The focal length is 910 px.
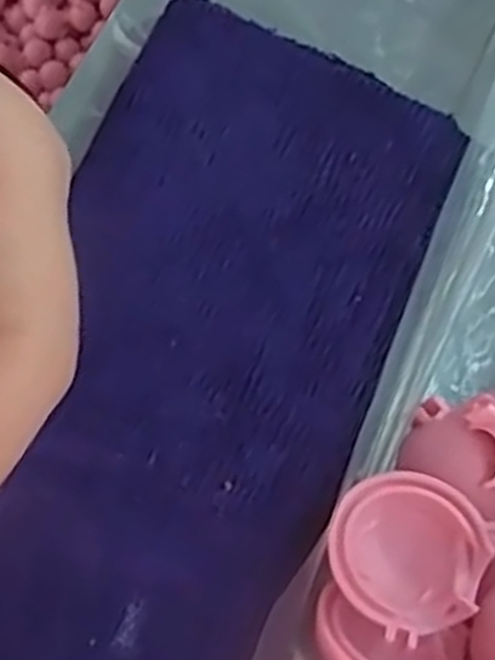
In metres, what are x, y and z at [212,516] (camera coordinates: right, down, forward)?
(-0.007, 0.036, 0.174)

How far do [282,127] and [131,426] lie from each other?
71 millimetres

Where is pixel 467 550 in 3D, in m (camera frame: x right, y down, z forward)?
(0.041, 0.042, 0.172)

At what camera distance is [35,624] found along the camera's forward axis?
16.6 cm

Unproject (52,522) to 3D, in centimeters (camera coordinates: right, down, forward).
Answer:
(-3.7, 3.7, 17.1)

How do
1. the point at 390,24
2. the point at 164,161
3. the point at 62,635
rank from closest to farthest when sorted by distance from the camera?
the point at 62,635 → the point at 164,161 → the point at 390,24

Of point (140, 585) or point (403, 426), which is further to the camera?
point (403, 426)

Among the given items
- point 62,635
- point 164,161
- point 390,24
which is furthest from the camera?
point 390,24

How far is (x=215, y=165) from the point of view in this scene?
0.192 m

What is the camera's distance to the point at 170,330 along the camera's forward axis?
0.183m

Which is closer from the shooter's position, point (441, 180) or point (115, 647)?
point (115, 647)

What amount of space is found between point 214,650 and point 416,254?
3.53 inches

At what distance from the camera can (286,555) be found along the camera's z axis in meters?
0.174

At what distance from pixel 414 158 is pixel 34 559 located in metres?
0.114

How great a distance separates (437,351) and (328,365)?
0.026 metres

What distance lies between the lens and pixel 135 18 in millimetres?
205

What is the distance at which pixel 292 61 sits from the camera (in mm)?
201

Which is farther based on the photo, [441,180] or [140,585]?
[441,180]

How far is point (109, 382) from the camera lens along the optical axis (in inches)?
6.99

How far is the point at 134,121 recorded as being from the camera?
19.1 cm

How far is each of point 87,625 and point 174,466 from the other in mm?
34

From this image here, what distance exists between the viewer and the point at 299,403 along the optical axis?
181mm

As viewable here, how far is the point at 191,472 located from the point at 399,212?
70 millimetres
